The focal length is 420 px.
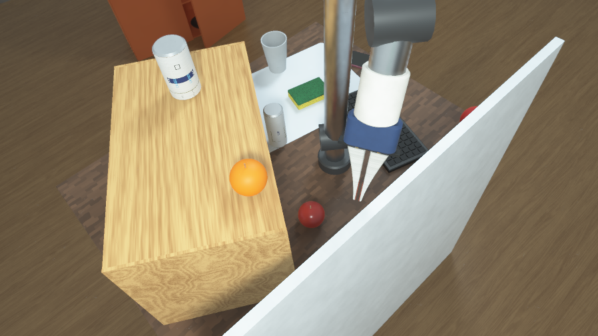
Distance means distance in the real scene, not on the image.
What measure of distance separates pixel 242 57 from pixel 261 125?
213mm

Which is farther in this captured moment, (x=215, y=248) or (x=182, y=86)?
(x=182, y=86)

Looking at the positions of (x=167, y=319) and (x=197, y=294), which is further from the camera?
(x=167, y=319)

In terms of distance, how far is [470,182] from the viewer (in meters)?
1.12

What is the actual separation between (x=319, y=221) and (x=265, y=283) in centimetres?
21.4

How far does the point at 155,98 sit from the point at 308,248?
0.48 meters

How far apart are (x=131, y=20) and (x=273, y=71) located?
149.6 cm

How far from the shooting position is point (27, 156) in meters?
2.26

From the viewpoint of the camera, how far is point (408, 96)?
1.28 m

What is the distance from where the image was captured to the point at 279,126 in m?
1.12

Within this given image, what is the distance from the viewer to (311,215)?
1.00 meters

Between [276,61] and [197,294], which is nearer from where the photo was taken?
[197,294]

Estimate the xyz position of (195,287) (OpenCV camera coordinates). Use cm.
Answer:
(-19.7, 22.6, 80.3)

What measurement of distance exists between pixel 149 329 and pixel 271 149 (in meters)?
1.00

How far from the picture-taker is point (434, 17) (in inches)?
20.17

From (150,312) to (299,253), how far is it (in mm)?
348

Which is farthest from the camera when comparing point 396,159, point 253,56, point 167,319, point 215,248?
point 253,56

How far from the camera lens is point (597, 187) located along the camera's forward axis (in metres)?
1.92

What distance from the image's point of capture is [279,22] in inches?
109.66

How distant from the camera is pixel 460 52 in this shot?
8.196 ft

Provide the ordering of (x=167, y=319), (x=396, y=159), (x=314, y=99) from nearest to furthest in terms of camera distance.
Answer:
(x=167, y=319) → (x=396, y=159) → (x=314, y=99)

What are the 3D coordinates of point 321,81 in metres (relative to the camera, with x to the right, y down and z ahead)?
(0.069, -0.266, 1.302)

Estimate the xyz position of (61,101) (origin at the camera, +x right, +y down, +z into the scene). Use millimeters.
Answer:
(-1400, -395, 2490)
